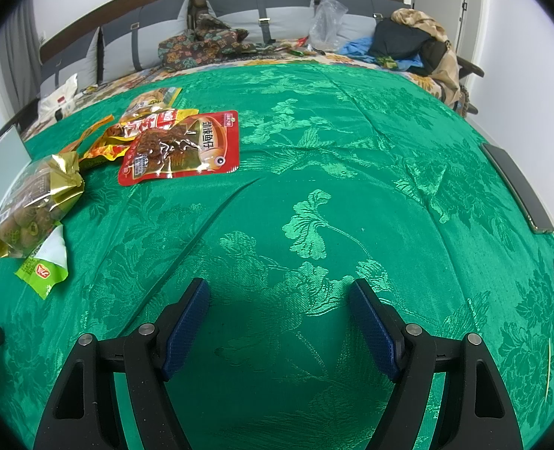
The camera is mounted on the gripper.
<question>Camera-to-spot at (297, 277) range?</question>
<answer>0.125 m</answer>
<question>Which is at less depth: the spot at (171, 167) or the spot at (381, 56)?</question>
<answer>the spot at (171, 167)</answer>
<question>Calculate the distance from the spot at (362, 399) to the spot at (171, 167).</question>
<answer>0.211 m</answer>
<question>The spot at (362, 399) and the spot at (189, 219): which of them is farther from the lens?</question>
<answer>the spot at (189, 219)</answer>
